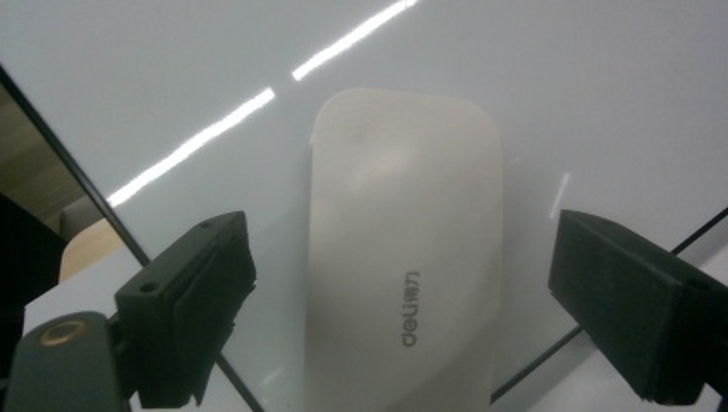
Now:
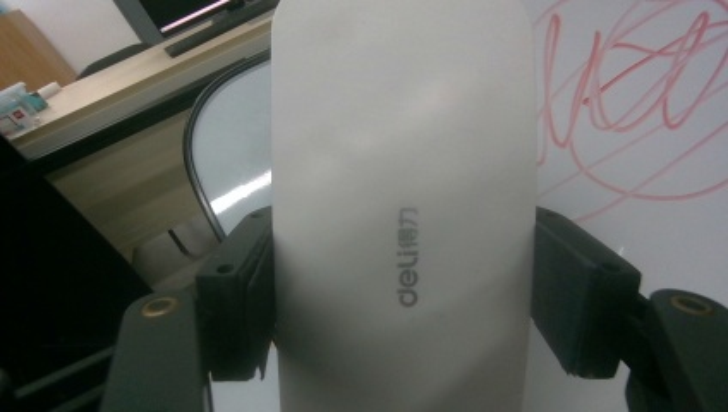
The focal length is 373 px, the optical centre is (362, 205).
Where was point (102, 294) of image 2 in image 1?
[17, 259]
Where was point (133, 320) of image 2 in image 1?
on the gripper
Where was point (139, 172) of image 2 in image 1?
hidden
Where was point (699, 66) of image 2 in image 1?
out of view
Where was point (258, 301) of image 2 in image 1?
on the gripper
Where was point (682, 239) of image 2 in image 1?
out of view
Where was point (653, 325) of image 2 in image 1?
on the gripper
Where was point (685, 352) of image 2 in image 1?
on the gripper
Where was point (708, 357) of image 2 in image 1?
on the gripper
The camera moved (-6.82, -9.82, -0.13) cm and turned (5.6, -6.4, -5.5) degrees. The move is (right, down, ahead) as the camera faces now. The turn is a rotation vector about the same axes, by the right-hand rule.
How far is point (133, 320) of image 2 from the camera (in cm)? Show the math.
In image 1: it moves with the camera, so can't triangulate
Depth ≈ 6.2 cm
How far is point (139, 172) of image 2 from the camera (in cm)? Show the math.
In image 1: hidden, so can't triangulate
Depth ≈ 122.7 cm
